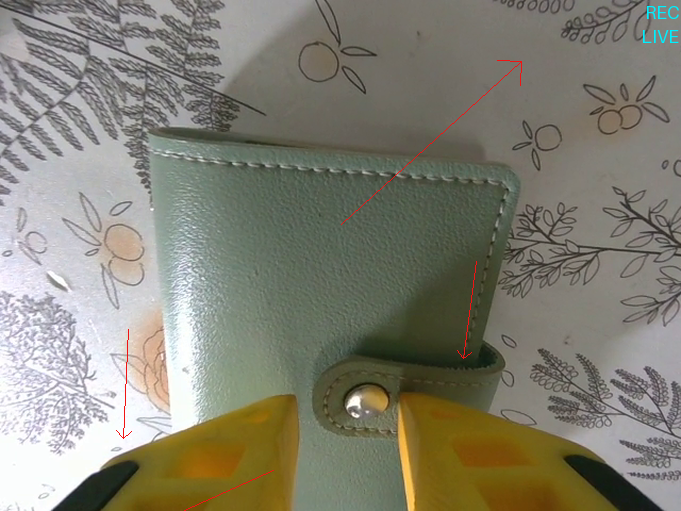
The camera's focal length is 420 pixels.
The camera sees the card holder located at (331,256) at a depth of 8.3cm.
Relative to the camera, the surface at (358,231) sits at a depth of 8.1cm.
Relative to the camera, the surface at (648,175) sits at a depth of 9.2cm.
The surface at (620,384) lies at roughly 11.3cm from the camera.
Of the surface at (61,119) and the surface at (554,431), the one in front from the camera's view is the surface at (61,119).
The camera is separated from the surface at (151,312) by 11.5cm.
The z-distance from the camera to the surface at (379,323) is 8.8cm.
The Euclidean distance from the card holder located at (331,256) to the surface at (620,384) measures 9.2cm.
